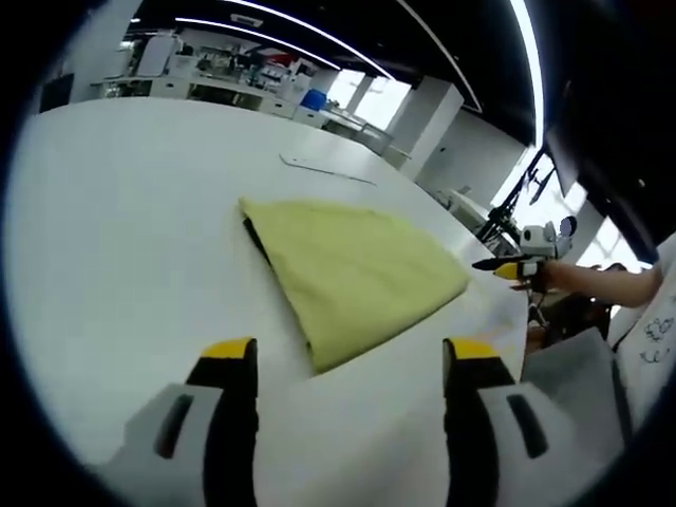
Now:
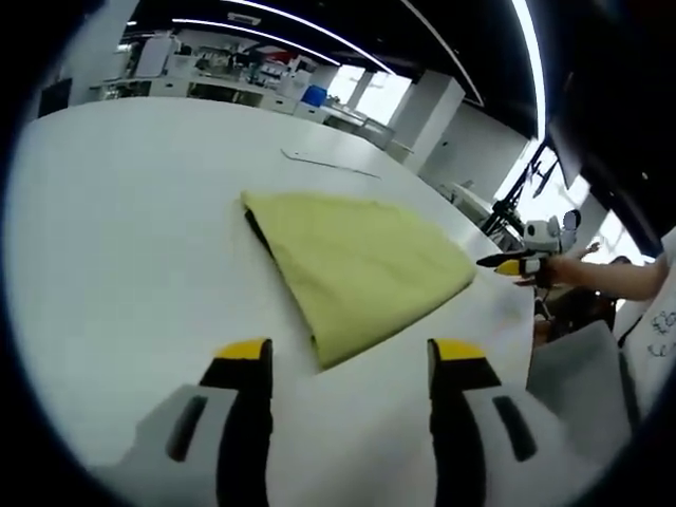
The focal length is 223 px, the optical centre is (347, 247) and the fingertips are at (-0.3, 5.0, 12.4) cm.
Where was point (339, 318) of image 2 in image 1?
[334, 325]
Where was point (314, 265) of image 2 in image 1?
[310, 273]
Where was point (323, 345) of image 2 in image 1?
[318, 351]
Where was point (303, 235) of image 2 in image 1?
[300, 242]
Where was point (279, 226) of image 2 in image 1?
[276, 234]
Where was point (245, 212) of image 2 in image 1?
[243, 220]
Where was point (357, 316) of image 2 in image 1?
[351, 323]
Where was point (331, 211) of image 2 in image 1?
[327, 219]
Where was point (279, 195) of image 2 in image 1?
[277, 203]
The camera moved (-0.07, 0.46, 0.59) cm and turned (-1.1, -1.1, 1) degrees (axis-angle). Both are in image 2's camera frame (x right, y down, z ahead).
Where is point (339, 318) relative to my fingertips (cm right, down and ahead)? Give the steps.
In image 1: (334, 325)
Lens distortion: small
Corrected for the turn = (334, 325) rotated by (1.1, 1.1, -1) degrees = (340, 320)
Shift in y = 320 - 318 = 2 px, too small to triangulate
Depth by eye ≈ 17.2 cm
Right of the camera ≈ -0.7 cm
Down from the camera ≈ 5.7 cm
From the fingertips = (right, down, depth) - fingertips = (-0.7, 5.7, 17.2) - (-0.3, 5.0, 12.4) = (-0.4, 0.7, 4.8) cm
Would closing now pinch that exact spot? no
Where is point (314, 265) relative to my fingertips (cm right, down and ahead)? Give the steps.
In image 1: (310, 273)
Lens distortion: small
Corrected for the turn = (310, 273) rotated by (1.1, 1.1, -1) degrees = (315, 269)
Shift in y = 269 - 265 = 4 px, too small to triangulate
Depth by eye ≈ 20.5 cm
Right of the camera = (x - centre x) * depth / focal length = (314 - 347) * 20.5 / 223 = -3.0 cm
Down from the camera = (y - centre y) * depth / focal length = (265 - 247) * 20.5 / 223 = 1.7 cm
From the fingertips = (right, down, depth) - fingertips = (-3.0, 1.7, 20.5) - (-0.3, 5.0, 12.4) = (-2.7, -3.3, 8.1) cm
Would closing now pinch that exact spot? no
